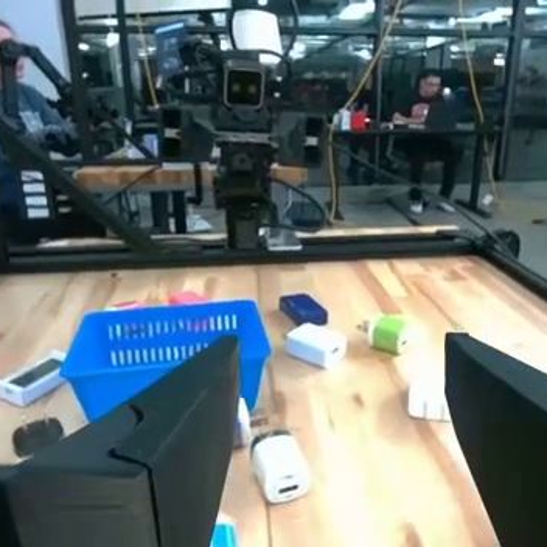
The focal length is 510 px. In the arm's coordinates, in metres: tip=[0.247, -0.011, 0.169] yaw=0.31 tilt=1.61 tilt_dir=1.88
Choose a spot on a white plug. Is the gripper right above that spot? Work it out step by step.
White plug: at (316, 344)
Spot straight below the gripper: below the picture
Offset right in the picture ≈ -0.007 m
Offset up in the picture ≈ 0.333 m
Picture right, in the arm's axes = (cos(yaw), sin(yaw)) = (cos(0.31), sin(0.31)) = (0.952, 0.305)
Picture up, in the arm's axes = (-sin(yaw), cos(yaw)) = (-0.305, 0.952)
Move = offset right × picture right + offset up × picture up = -0.007 × (0.952, 0.305) + 0.333 × (-0.305, 0.952) = (-0.108, 0.315) m
Goal = tip + move = (0.247, -0.011) + (-0.108, 0.315) = (0.139, 0.304) m
Distance to move = √((-0.108)² + 0.315²) = 0.333 m
Lined up (within 0.02 m)? 0.333 ≥ 0.02, so no
